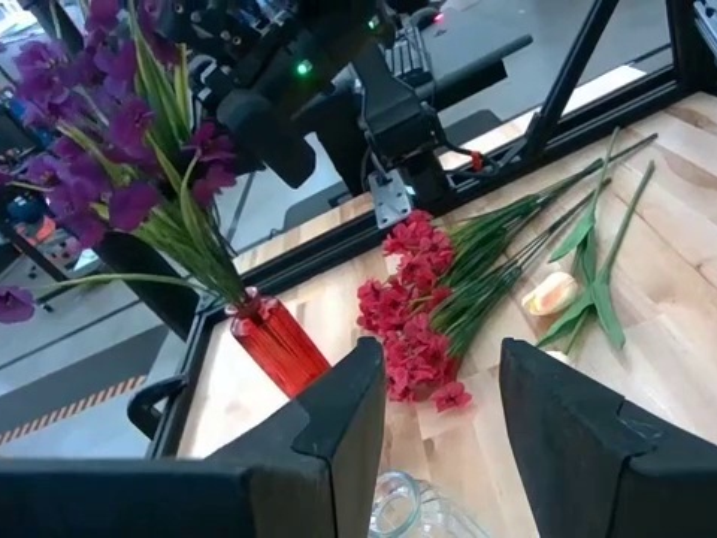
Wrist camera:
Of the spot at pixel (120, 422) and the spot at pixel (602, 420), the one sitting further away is the spot at pixel (120, 422).
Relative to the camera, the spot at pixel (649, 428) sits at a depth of 6.2 cm.
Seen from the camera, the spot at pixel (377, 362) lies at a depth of 9.2 cm.
